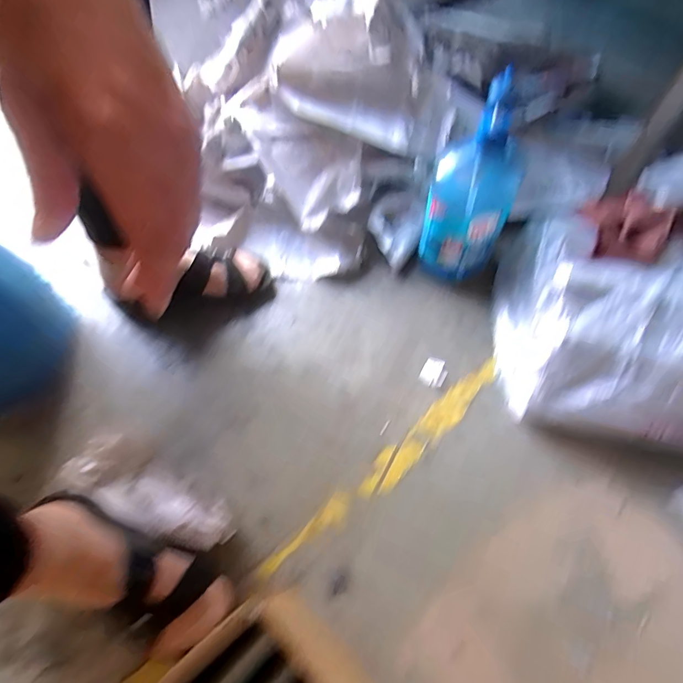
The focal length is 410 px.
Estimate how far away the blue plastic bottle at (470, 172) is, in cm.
53.5
